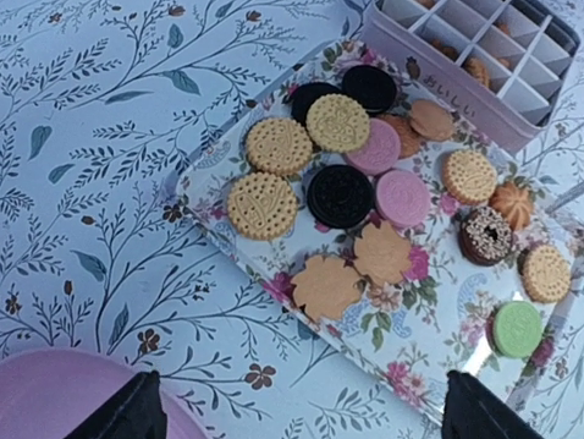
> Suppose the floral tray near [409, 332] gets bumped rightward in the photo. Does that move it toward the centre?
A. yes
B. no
B.
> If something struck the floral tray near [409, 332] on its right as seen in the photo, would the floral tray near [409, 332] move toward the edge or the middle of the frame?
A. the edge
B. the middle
B.
